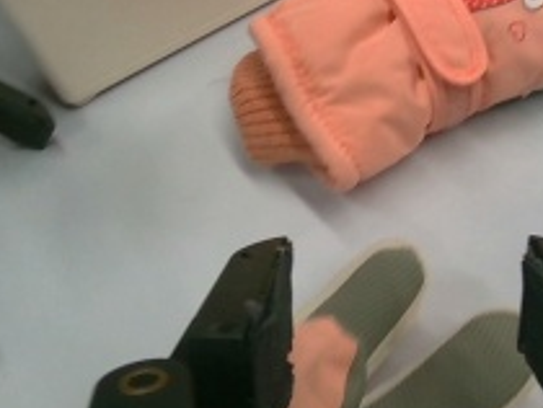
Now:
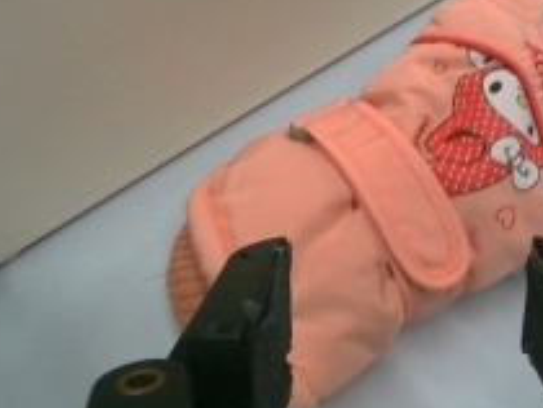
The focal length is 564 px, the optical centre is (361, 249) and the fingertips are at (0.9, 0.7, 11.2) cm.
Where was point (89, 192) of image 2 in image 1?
[158, 44]
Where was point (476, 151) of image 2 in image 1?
out of view
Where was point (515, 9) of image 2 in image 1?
out of view
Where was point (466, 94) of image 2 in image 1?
out of view
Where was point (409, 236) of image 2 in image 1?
[437, 40]
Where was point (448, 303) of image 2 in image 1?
[465, 115]
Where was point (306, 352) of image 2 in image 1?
[350, 132]
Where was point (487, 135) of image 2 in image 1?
out of view
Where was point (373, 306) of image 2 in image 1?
[406, 97]
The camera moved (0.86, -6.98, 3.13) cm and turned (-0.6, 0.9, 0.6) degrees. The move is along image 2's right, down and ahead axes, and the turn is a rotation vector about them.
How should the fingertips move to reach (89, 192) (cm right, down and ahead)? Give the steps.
Same point in image 1: (158, 44)
Lens distortion: small
Corrected for the turn = (158, 44) rotated by (0.6, -0.9, -0.6) degrees = (145, 38)
Shift in y = 38 - 192 = -154 px
Pixels from centre = 38 - 249 = -211 px
Depth = (focal length · move down - pixels from centre · move ahead) / shift = (564 · (-6.98) - (-211) · 3.13) / (-154) = (-3936.72 - (-660.43)) / (-154) = -3276.29 / (-154) = 21.3 cm
Right of the camera = (x - centre x) · depth / focal length = (89 - 361) · 21.3 / 564 = -10.3 cm
Down from the camera = (y - centre y) · depth / focal length = (192 - 249) · 21.3 / 564 = -2.2 cm
From the fingertips = (right, down, depth) - fingertips = (-10.3, -2.2, 21.3) - (0.9, 0.7, 11.2) = (-11.2, -2.9, 10.1) cm
Between the fingers? no
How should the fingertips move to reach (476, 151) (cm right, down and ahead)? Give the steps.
Same point in image 1: out of view, so can't triangulate
Depth ≈ 16.6 cm
Right of the camera = (x - centre x) · depth / focal length = (476 - 361) · 16.6 / 564 = 3.4 cm
Down from the camera = (y - centre y) · depth / focal length = (151 - 249) · 16.6 / 564 = -2.9 cm
From the fingertips = (right, down, depth) - fingertips = (3.4, -2.9, 16.6) - (0.9, 0.7, 11.2) = (2.5, -3.6, 5.4) cm
Between the fingers? no
